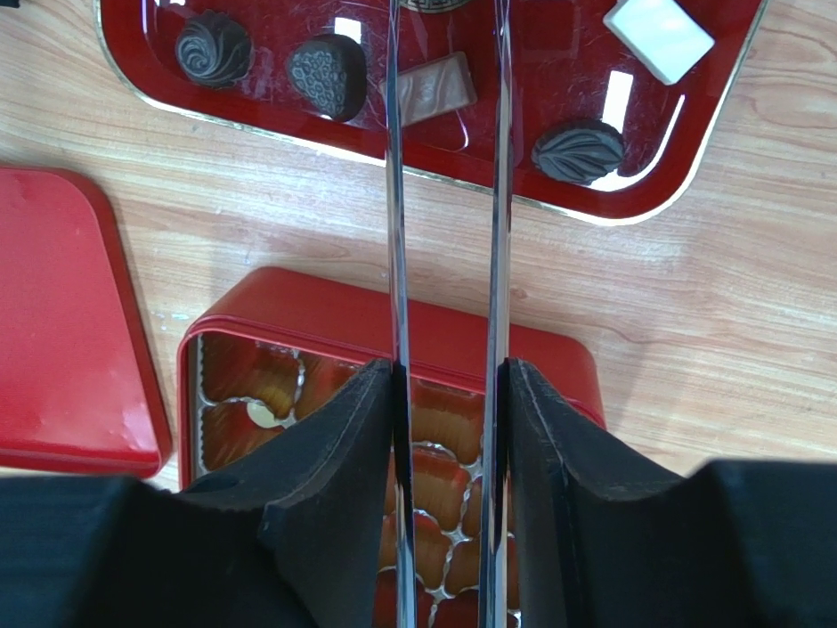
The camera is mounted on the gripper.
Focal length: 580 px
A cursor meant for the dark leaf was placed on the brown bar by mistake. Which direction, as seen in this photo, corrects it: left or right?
right
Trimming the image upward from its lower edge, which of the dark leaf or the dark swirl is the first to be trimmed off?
the dark leaf
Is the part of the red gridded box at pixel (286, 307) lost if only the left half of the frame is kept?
no
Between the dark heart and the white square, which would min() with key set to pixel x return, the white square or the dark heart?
the dark heart
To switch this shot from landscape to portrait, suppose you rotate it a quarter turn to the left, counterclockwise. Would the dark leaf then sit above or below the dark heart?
above
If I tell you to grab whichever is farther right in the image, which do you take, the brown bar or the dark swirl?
the brown bar
